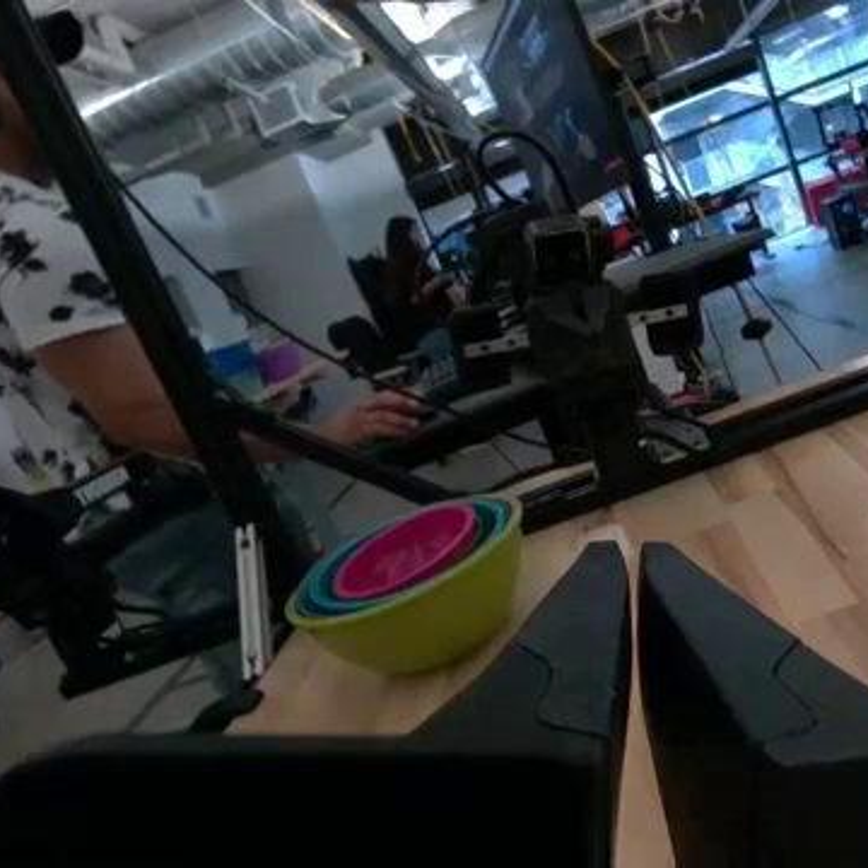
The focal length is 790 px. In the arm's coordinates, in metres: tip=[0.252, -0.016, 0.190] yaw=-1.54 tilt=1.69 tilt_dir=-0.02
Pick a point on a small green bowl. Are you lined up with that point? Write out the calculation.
Small green bowl: at (435, 623)
Going straight down, the gripper lands: below the picture
Error right in the picture ≈ -0.154 m
Error up in the picture ≈ 0.379 m
Picture right, in the arm's axes = (cos(yaw), sin(yaw)) = (cos(-1.54), sin(-1.54)) = (0.031, -1.000)
Picture up, in the arm's axes = (-sin(yaw), cos(yaw)) = (1.000, 0.031)
Move = error right · picture right + error up · picture up = -0.154 · (0.031, -1.000) + 0.379 · (1.000, 0.031) = (0.374, 0.166) m
Goal = tip + move = (0.252, -0.016) + (0.374, 0.166) = (0.626, 0.150) m
Distance to move = √(0.374² + 0.166²) = 0.409 m
Lined up (within 0.02 m)? 0.409 ≥ 0.02, so no
